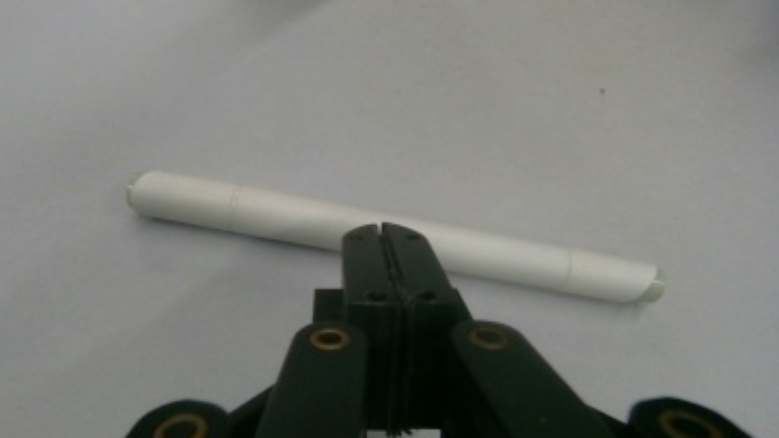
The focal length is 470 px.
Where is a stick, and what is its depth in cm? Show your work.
Pixel: (240, 208)
Edge pixels: (128, 189), (663, 288)
Span in pixels = sqrt((663 - 128)^2 + (288 - 189)^2) = 544 px
Real span ≈ 14.8 cm
Distance from the camera = focal length * real span / span in pixels = 470 * 14.8 / 544 = 12.8 cm
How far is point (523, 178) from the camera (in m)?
0.149
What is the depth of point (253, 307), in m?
0.123
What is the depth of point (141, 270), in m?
0.124
